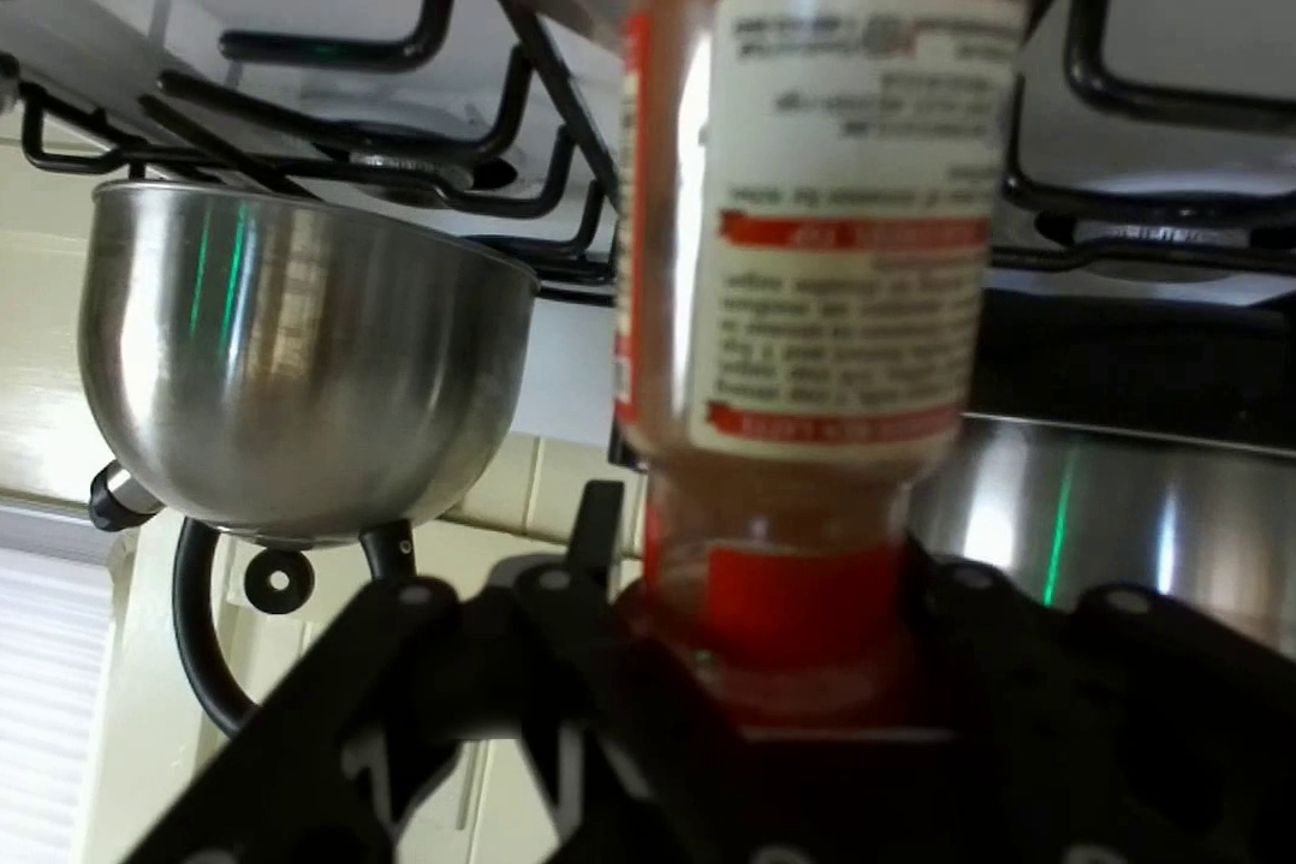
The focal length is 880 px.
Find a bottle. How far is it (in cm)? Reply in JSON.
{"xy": [815, 129], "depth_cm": 9.2}
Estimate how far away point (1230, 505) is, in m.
0.24
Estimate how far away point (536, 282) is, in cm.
39.2
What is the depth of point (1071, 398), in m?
0.25
